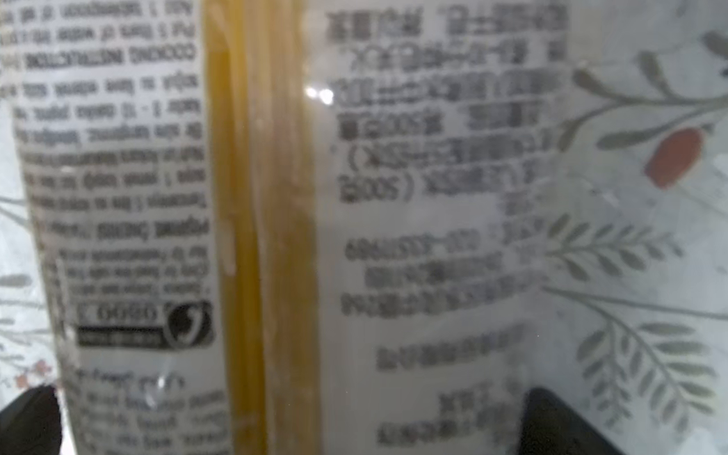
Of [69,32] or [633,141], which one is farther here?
[633,141]

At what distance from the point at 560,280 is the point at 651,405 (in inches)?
1.25

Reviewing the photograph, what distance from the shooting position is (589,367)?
105mm

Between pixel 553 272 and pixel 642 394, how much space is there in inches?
1.21

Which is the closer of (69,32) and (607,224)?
(69,32)

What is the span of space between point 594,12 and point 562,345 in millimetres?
59

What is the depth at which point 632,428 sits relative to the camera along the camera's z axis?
11.0 cm

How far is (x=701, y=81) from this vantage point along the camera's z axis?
0.285 feet

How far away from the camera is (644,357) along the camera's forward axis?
0.344 feet

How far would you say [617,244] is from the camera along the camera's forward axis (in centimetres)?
9.6

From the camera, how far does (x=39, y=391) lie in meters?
0.087

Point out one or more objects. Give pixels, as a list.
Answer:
- grey-and-dark-blue spaghetti bag (440,30)

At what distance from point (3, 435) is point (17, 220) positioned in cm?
3.7

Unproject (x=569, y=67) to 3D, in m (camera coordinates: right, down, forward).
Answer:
(0.035, -0.026, 0.084)

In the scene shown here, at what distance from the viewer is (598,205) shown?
9.4 cm

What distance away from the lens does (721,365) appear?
106 mm

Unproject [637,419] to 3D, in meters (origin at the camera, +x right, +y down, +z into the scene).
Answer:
(0.053, 0.034, 0.110)
